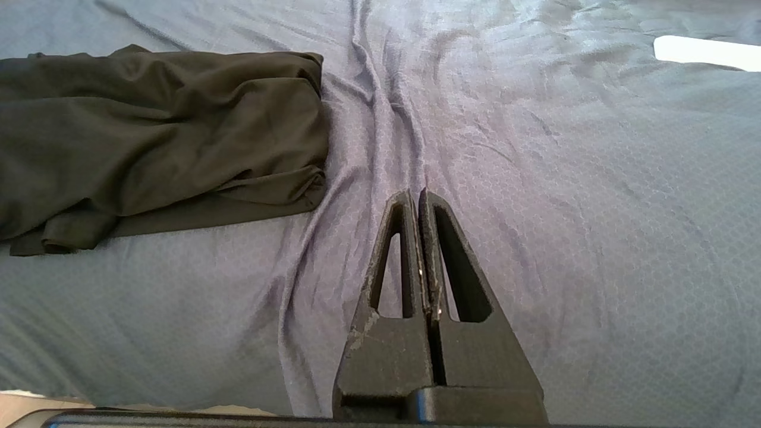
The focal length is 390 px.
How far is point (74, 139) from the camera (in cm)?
30.6
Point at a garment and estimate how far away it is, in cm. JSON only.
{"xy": [155, 131], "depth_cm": 30.9}
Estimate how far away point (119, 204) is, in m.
0.300
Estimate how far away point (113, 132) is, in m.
0.305
